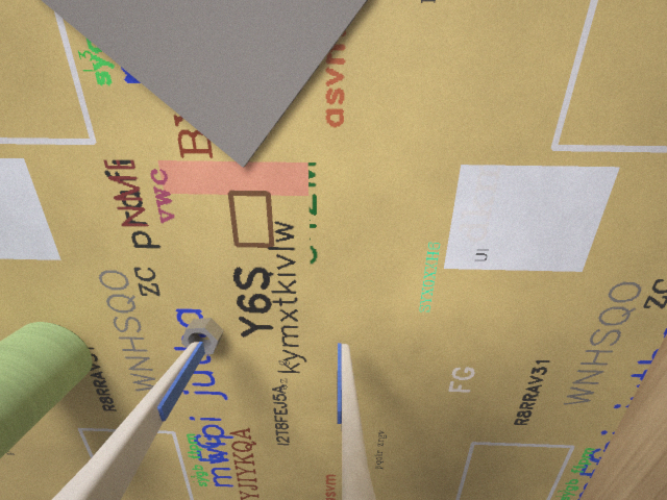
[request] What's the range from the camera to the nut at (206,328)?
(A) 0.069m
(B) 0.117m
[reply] B
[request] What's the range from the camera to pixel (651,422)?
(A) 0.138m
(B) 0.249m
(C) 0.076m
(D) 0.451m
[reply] A
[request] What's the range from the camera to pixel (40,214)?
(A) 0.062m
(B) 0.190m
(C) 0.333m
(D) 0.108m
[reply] D
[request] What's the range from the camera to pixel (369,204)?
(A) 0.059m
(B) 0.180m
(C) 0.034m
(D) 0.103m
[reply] D
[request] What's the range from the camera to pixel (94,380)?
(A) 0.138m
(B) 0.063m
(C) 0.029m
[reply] A
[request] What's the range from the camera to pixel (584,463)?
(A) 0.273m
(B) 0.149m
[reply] B
